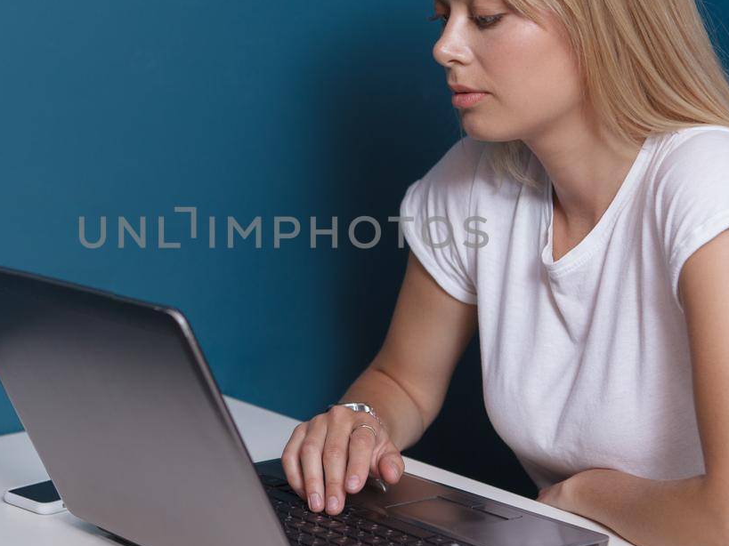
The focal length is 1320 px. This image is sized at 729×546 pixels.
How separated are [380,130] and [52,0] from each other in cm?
49

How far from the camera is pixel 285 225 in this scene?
1.68m

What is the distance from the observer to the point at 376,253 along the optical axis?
1.78m

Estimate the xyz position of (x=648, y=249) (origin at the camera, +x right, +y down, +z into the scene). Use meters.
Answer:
(0.25, -0.02, 1.19)

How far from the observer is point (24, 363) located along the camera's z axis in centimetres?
100

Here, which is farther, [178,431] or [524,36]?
[524,36]

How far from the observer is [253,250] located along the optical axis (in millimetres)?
1651

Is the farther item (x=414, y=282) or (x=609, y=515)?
(x=414, y=282)

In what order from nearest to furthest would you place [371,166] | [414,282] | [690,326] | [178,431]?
[178,431] → [690,326] → [414,282] → [371,166]

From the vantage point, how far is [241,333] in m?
1.66

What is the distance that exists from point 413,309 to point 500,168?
0.19 metres

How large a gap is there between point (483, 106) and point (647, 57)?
154 millimetres

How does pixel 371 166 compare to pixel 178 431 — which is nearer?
pixel 178 431

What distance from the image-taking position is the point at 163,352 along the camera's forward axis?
84cm

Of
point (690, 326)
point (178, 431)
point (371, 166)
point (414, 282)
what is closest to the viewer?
point (178, 431)

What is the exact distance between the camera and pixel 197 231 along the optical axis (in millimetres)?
1591

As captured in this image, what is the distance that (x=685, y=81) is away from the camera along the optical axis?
4.05 feet

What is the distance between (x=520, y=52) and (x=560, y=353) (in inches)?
11.5

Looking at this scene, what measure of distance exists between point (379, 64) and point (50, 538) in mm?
849

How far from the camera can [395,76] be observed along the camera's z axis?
1744mm

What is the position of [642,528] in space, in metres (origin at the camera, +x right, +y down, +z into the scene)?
(0.21, 0.20, 1.04)

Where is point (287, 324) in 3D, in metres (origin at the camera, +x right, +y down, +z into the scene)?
(-0.10, 0.07, 1.70)

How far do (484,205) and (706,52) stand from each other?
273mm
